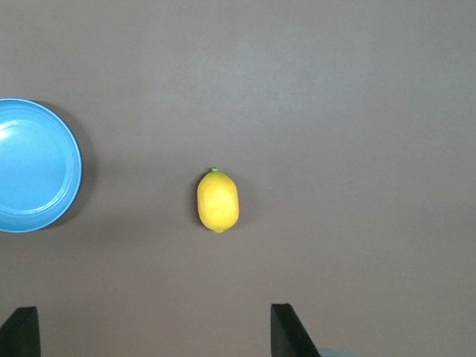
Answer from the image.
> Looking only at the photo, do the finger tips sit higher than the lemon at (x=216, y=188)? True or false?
false
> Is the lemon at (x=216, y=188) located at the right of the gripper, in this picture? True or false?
true
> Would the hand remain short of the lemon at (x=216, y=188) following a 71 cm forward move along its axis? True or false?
false
